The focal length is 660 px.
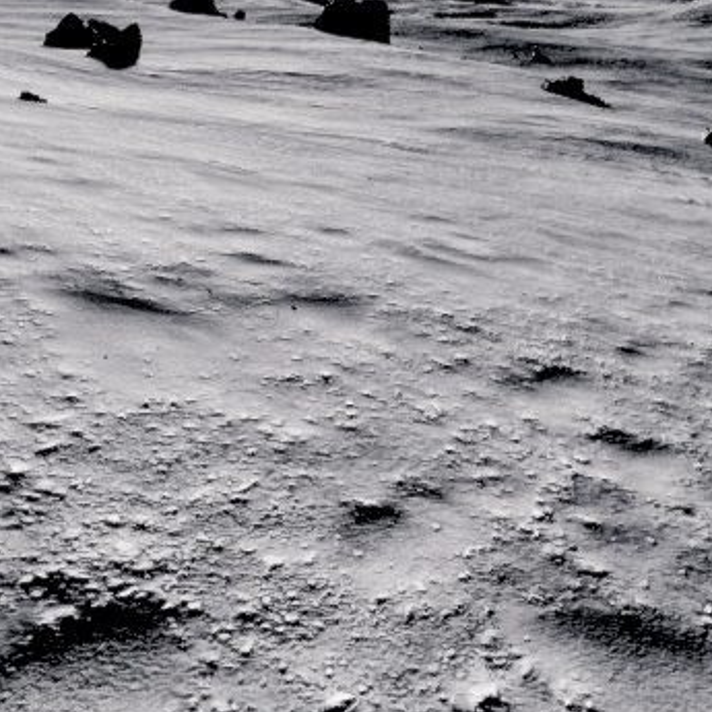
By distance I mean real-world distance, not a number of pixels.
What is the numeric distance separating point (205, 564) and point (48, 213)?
5.32 meters

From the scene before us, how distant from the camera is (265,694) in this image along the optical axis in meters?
2.51

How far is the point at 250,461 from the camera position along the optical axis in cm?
375

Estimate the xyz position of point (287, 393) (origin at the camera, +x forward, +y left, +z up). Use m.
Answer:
(4.52, 0.43, -0.23)

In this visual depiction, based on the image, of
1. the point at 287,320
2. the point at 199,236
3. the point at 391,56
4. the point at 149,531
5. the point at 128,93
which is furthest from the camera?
the point at 391,56

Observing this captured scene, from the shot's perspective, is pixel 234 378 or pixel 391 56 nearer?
pixel 234 378

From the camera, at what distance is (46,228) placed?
660 centimetres

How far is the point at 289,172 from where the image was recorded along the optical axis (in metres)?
12.4

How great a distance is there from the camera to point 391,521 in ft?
11.6

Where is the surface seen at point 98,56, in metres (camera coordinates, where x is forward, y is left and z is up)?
(38.15, 14.50, 17.14)

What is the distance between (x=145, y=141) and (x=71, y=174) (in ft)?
14.6

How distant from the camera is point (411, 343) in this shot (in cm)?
570

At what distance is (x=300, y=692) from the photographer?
8.35ft

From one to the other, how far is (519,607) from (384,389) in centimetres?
205

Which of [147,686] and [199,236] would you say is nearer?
[147,686]

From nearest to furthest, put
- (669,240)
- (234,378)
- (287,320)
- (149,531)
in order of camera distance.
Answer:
(149,531) < (234,378) < (287,320) < (669,240)

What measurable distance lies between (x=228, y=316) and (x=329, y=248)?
2713mm

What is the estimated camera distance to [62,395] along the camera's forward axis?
3.97m

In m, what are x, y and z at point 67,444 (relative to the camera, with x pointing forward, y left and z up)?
(3.58, 1.45, -0.44)

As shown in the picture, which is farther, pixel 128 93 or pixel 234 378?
pixel 128 93

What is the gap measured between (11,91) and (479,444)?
1943 cm

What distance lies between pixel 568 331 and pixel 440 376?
228cm

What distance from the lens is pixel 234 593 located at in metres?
2.90
